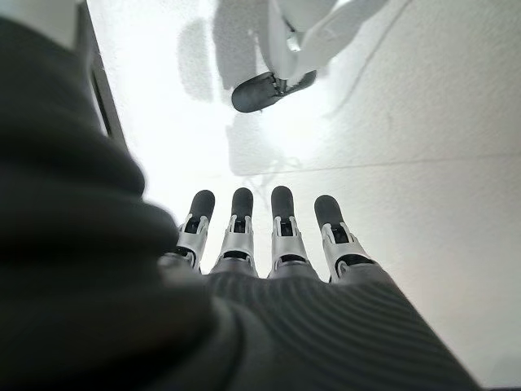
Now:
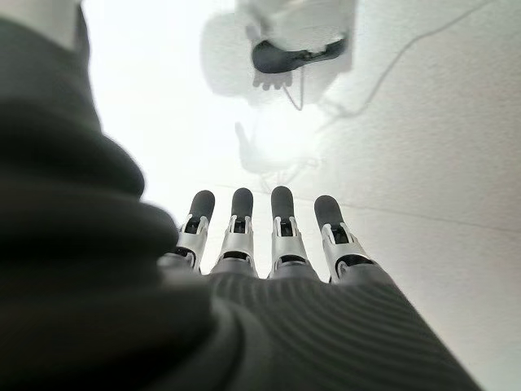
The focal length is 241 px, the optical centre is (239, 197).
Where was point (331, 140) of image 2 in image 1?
[387, 101]
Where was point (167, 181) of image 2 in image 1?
[218, 183]
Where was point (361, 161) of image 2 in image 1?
[422, 116]
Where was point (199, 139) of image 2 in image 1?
[245, 132]
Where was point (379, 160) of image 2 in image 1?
[442, 110]
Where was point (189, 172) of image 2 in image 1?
[239, 168]
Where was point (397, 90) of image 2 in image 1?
[449, 34]
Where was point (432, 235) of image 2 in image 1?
[507, 178]
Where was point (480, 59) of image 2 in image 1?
out of view
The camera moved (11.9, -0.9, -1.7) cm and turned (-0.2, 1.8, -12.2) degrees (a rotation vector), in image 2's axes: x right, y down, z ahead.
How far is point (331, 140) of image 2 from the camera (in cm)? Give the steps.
In image 1: (387, 101)
Lens distortion: small
With the camera's turn undone = (387, 101) rotated by (0.2, -1.8, 12.2) degrees = (394, 134)
Shift in x = 394 - 331 = 63 px
Pixels from centre = 394 - 239 = 155 px
Depth = (focal length * move right - pixels from centre * move ahead) / shift = (241 * 11.9 - 155 * (-1.7)) / 63 = (2867.9 - (-263.5)) / 63 = 3131.4 / 63 = 49.7 cm
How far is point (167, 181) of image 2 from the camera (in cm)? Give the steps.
In image 1: (218, 183)
Lens distortion: small
With the camera's turn undone = (218, 183) rotated by (0.2, -1.8, 12.2) degrees = (214, 177)
Shift in x = 214 - 167 = 47 px
Pixels from centre = 214 - 239 = -25 px
Depth = (focal length * move right - pixels from centre * move ahead) / shift = (241 * 11.9 - (-25) * (-1.7)) / 47 = (2867.9 - 42.5) / 47 = 2825.4 / 47 = 60.1 cm
